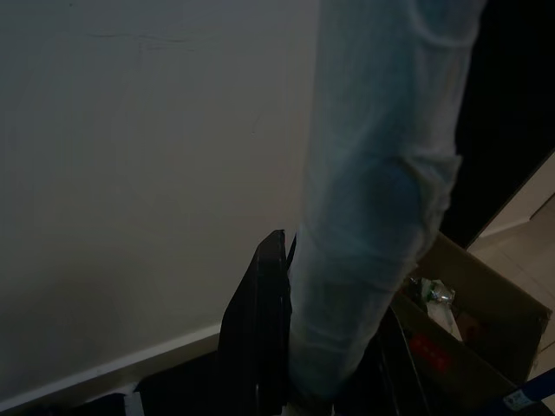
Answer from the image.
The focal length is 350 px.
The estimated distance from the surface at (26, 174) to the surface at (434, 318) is 903 mm.
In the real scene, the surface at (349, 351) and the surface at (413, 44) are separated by 50 mm, point to point.
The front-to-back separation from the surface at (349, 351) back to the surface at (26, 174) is 260 mm.
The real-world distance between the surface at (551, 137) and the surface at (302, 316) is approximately 1056 mm.
